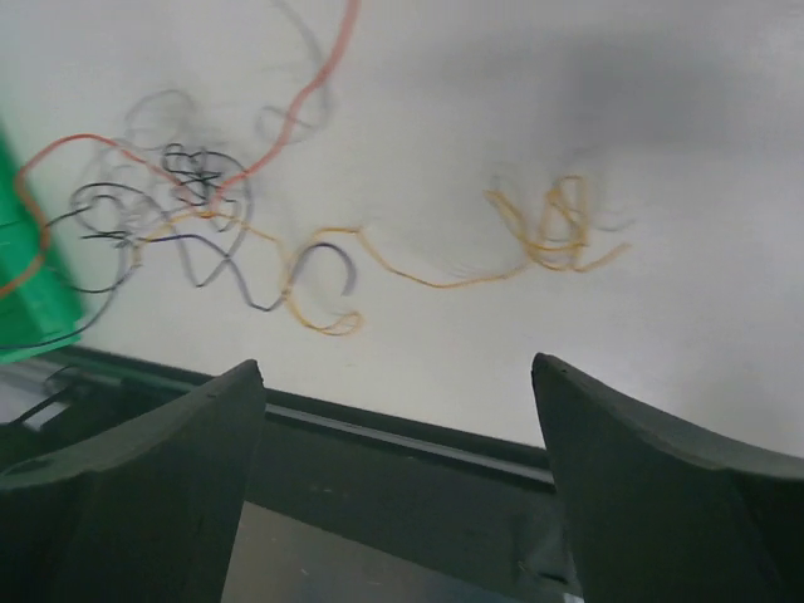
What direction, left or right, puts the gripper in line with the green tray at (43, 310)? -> left
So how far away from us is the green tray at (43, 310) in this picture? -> 44.8 centimeters
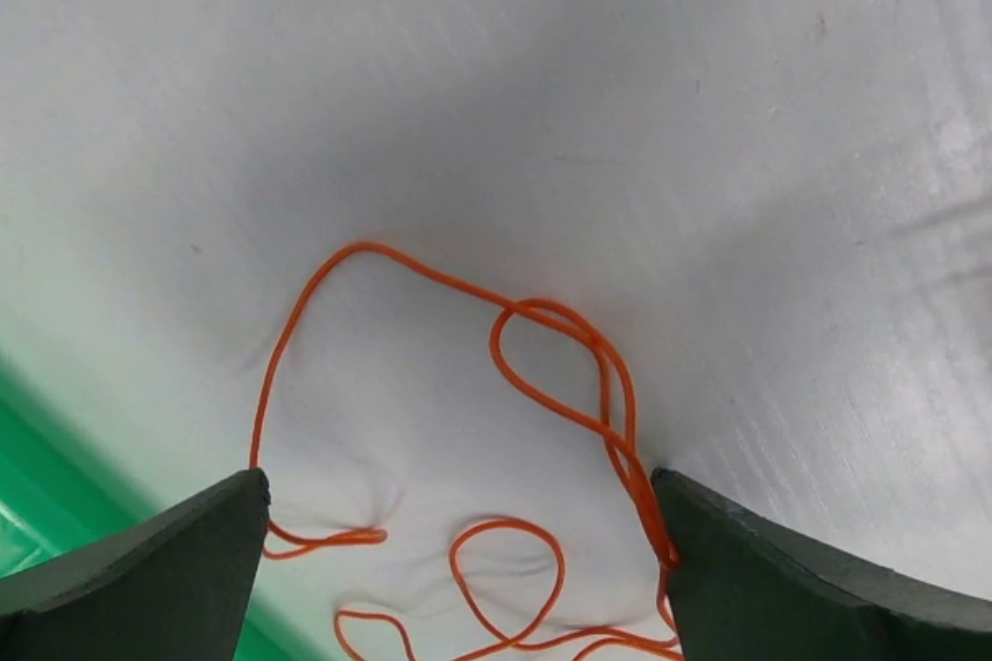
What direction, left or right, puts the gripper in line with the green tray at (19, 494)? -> left
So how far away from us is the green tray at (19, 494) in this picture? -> 18.4 centimeters
